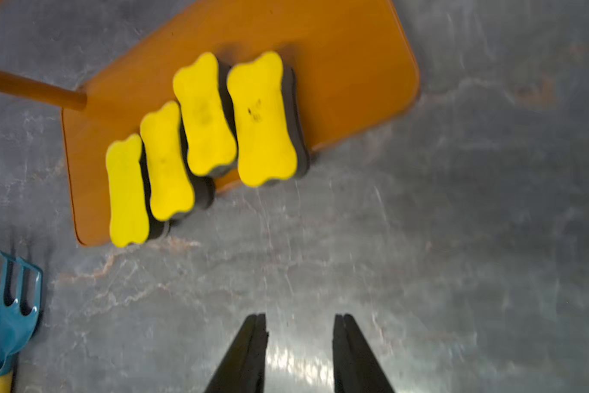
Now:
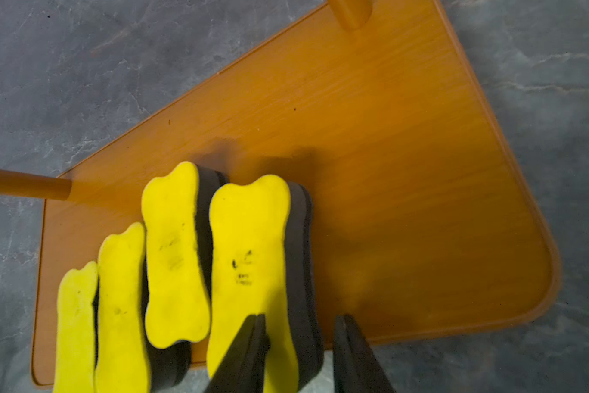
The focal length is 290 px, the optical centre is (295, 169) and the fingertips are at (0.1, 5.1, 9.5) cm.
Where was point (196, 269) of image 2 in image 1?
[223, 120]
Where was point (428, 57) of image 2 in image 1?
out of view
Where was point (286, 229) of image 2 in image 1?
[282, 82]
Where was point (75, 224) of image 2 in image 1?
[96, 126]
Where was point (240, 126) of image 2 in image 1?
[231, 30]
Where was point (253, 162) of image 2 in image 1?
[244, 53]
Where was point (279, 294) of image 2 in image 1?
[281, 120]
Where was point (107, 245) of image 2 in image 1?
[147, 121]
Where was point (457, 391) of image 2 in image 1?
[373, 149]
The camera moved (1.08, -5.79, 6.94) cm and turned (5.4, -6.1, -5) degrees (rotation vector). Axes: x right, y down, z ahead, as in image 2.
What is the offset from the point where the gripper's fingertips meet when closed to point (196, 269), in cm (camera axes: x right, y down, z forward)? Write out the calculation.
Match in image 1: (223, 120)
Lens distortion: small, but non-square pixels can throw off triangulation
Estimated depth ≈ 11.4 cm
Right of the camera ≈ -3.9 cm
Down from the camera ≈ 3.7 cm
Offset = (right, down, depth) − fingertips = (-3.9, 3.7, 11.4) − (0.1, 5.1, 9.5) = (-4.0, -1.4, 1.9) cm
Between the fingers? no
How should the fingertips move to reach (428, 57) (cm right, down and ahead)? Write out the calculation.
Match in image 1: out of view, so can't triangulate
Estimated depth ≈ 11.5 cm
Right of the camera ≈ 5.3 cm
Down from the camera ≈ -4.1 cm
Offset = (right, down, depth) − fingertips = (5.3, -4.1, 11.5) − (0.1, 5.1, 9.5) = (5.2, -9.2, 2.0) cm
Between the fingers? no
